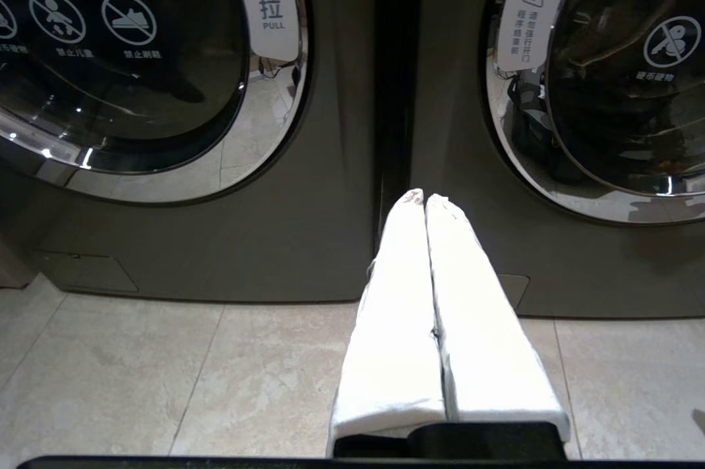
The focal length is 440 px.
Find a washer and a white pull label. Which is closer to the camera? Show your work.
Washer: pixel (614, 160), depth ≈ 56.5 cm
White pull label: pixel (518, 18), depth ≈ 43.1 cm
Depths: 43.1 < 56.5
Answer: white pull label
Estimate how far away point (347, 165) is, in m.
0.605
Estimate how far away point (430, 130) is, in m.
0.559
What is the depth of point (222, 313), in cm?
85.9
